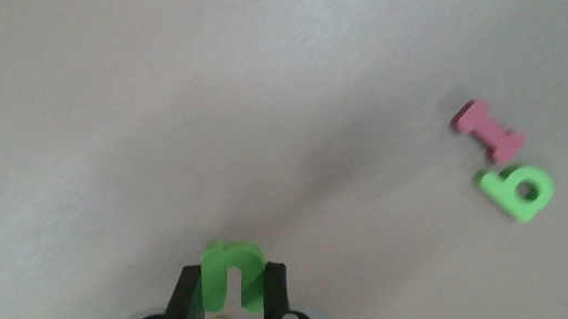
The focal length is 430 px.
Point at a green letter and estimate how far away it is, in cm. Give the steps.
Location: (501, 188)
Edges: (499, 204), (533, 165)
Apparent size = √((533 - 499)² + (204 - 165)²) = 52 px
Actual size ≈ 2.4 cm
Distance from the camera = focal length × actual size / apparent size = 430 × 2.4 / 52 = 19.8 cm
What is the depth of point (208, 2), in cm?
20.8
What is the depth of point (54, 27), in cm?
21.4
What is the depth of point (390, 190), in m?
0.215
